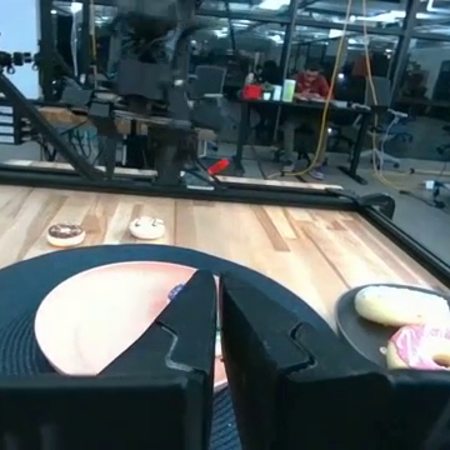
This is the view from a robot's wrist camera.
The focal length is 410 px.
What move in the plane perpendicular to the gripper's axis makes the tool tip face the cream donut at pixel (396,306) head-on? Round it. Right by 19 centimetres, down by 15 centimetres.
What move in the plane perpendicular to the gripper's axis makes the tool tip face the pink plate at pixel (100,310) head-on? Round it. Left by 9 centimetres, down by 16 centimetres.
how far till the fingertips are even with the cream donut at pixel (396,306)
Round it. 24 centimetres.
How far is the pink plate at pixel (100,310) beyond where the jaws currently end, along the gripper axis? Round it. 24 centimetres.
